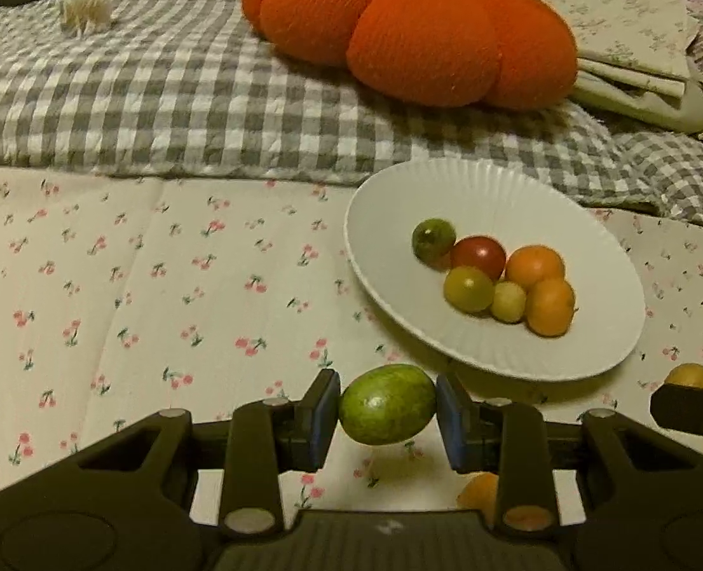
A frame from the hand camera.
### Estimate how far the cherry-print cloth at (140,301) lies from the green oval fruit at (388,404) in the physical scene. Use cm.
19 cm

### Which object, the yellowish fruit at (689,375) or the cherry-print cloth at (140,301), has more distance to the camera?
The cherry-print cloth

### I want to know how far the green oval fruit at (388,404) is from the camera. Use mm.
144 mm

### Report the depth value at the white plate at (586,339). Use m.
0.27 m

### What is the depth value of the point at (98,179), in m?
0.34 m

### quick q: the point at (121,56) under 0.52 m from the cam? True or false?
True

